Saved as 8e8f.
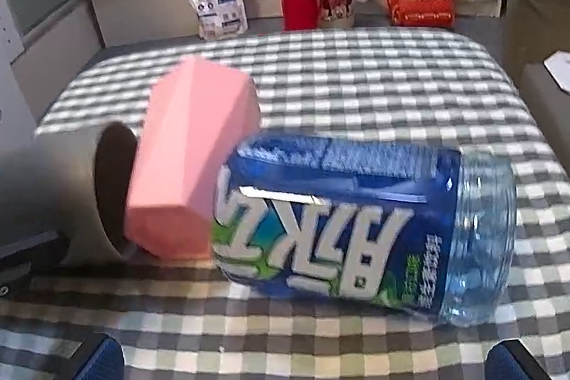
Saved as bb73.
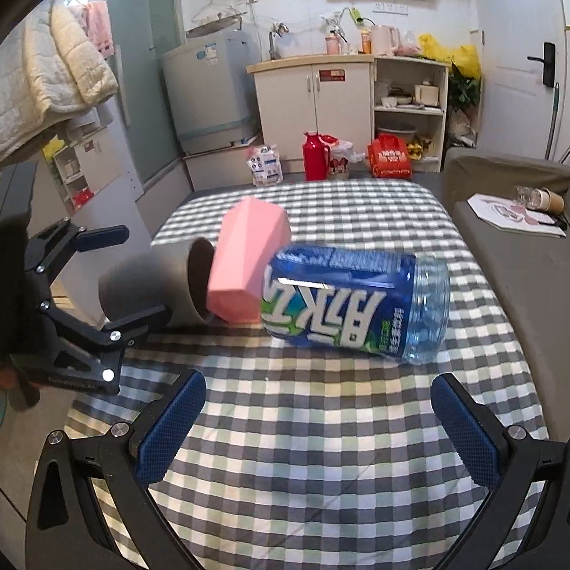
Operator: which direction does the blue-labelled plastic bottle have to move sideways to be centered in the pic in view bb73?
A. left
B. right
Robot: A
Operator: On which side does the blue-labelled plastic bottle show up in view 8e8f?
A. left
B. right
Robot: B
